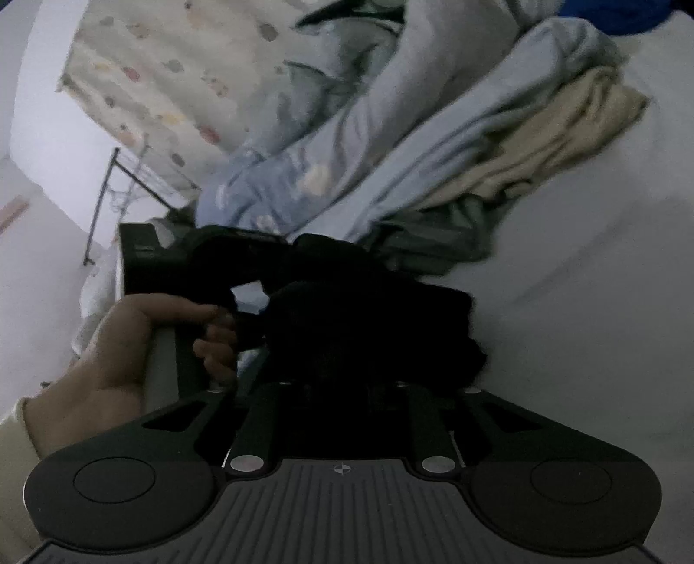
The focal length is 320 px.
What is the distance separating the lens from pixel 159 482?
0.04 metres

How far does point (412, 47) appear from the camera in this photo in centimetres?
55.6

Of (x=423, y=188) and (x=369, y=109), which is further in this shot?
(x=369, y=109)

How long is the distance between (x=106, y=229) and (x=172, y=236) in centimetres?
98.3

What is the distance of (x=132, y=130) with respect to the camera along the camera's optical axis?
130.0 centimetres

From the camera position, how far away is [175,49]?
3.318ft

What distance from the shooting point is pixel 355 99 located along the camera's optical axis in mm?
695

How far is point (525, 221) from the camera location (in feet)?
0.88

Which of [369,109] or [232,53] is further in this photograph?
[232,53]

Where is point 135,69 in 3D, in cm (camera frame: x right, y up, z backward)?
(-99.9, 104.5, -106.6)

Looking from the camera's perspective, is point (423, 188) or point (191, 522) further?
point (423, 188)

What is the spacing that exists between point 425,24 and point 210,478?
2.611ft

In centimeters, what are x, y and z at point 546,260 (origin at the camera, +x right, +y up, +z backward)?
(16.2, 2.2, -22.4)

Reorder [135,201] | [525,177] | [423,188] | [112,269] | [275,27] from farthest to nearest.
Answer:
[135,201]
[112,269]
[275,27]
[423,188]
[525,177]

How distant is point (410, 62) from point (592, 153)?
48.7 centimetres

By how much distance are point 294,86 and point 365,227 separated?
585 millimetres

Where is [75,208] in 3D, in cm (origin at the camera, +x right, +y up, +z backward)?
(-190.6, 56.4, -169.8)

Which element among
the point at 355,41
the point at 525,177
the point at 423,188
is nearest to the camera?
the point at 525,177

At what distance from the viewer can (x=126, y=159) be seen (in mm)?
1360

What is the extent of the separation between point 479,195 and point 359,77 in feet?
1.93

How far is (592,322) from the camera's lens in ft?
0.53

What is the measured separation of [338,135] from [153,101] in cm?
115.1

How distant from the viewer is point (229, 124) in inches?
49.58
